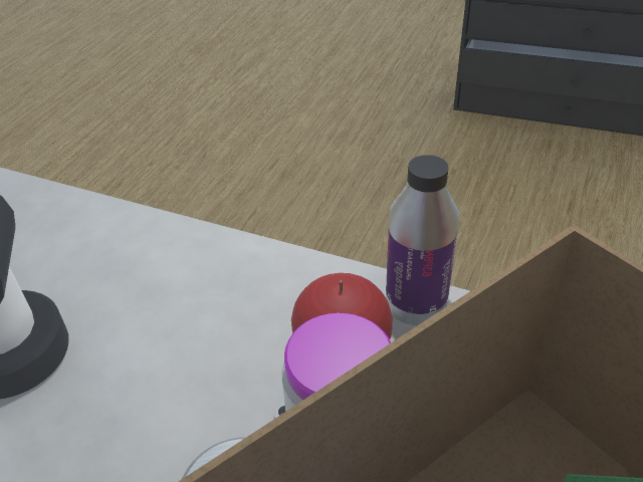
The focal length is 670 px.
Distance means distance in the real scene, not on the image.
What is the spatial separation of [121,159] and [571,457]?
2.134m

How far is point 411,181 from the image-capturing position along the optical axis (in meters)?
0.509

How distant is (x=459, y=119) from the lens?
8.122 ft

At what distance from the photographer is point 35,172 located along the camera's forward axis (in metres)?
2.336

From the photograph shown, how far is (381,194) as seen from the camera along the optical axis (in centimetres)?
217.3

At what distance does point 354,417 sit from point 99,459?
23.8 cm

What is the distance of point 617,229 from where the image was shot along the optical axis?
79.20 inches

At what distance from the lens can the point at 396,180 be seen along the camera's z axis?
2225mm

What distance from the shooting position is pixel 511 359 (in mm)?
478

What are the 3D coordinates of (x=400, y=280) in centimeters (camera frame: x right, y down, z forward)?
(6.6, 3.3, 56.3)

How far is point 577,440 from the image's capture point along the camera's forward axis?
50.2cm

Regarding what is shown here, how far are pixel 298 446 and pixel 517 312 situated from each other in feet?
0.572

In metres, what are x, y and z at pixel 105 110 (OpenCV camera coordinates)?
(-0.853, -0.515, 2.624)

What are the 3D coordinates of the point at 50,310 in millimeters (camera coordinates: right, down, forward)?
(-234, 60, 571)

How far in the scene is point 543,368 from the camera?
50.9 centimetres
